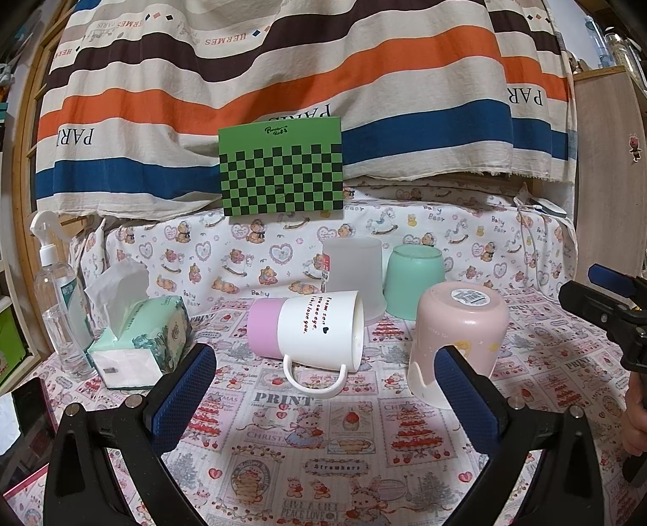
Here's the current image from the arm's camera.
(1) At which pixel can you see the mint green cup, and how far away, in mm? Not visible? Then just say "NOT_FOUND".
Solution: (413, 284), 329 millimetres
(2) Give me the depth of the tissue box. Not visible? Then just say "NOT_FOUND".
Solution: Roughly 193 millimetres
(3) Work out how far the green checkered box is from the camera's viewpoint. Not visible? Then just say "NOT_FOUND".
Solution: Roughly 337 millimetres
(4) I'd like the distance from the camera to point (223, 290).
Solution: Roughly 411 millimetres
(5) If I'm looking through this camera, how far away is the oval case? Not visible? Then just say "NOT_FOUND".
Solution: NOT_FOUND
